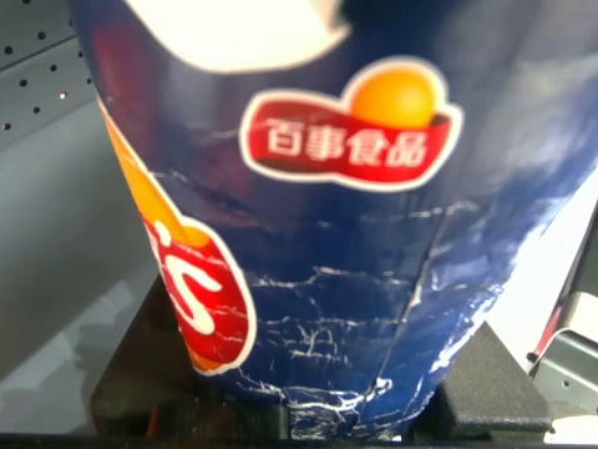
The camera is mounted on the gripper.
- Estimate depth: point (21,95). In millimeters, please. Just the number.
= 274
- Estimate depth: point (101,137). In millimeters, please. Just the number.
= 307
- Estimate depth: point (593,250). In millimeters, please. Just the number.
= 471
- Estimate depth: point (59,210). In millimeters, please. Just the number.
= 264
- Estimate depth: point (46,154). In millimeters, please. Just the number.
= 287
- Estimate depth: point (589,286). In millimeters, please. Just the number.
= 441
